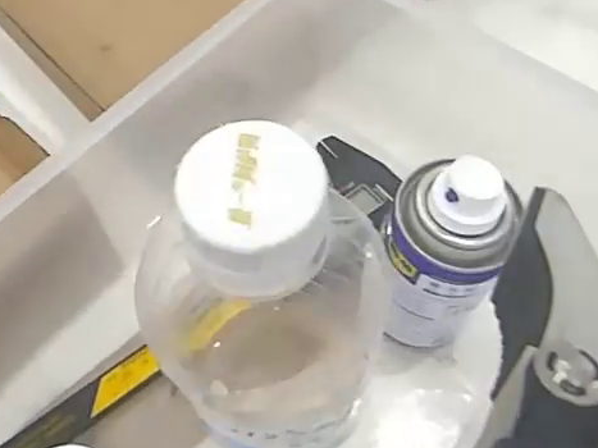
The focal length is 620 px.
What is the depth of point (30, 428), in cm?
26.7
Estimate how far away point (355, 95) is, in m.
0.33
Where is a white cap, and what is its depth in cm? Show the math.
Pixel: (466, 200)
Edges: (441, 169), (496, 224)
Size in pixels = sqrt((496 - 441)^2 + (224 - 169)^2) = 78 px
Actual size ≈ 2.3 cm
Distance from the camera = focal length * actual size / size in pixels = 620 * 2.3 / 78 = 18.3 cm
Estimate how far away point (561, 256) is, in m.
0.10
